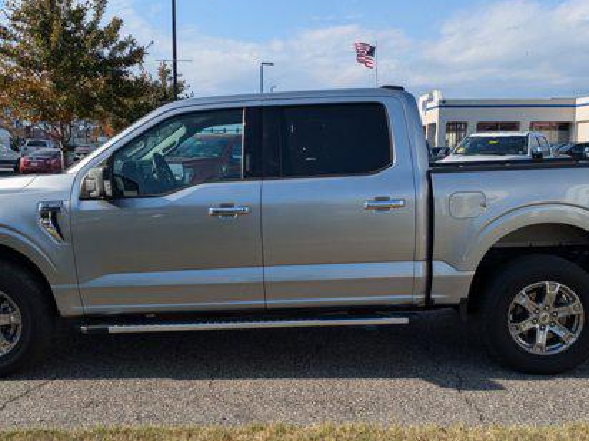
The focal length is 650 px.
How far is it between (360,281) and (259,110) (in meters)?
1.45

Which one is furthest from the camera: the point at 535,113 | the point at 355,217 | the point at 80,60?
the point at 535,113

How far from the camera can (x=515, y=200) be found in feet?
15.1

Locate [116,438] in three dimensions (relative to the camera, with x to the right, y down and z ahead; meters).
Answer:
(-0.99, 1.21, 3.58)

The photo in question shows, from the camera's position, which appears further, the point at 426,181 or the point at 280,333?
the point at 280,333

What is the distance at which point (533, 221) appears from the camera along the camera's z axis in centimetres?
462

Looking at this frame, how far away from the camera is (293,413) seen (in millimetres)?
4073

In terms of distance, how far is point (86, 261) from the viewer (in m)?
4.63

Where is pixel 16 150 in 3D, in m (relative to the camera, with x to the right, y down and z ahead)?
(-15.00, -3.77, 35.28)

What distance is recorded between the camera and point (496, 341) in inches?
185

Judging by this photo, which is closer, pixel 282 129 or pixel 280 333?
pixel 282 129

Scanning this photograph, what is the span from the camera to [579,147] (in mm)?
27324

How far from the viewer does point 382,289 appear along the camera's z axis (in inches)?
185

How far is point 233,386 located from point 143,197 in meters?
1.48

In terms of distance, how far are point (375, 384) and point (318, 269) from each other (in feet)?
3.00

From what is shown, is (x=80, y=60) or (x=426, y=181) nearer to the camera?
(x=426, y=181)

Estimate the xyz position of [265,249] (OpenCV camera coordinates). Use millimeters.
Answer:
(-208, 203, 4603)

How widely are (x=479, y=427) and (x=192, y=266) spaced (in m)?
2.19

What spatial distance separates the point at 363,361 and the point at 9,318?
268cm

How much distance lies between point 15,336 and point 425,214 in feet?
10.2

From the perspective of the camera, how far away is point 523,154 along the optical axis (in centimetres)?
1443

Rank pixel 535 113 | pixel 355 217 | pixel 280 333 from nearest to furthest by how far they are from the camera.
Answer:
pixel 355 217, pixel 280 333, pixel 535 113

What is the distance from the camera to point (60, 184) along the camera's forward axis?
4.66m
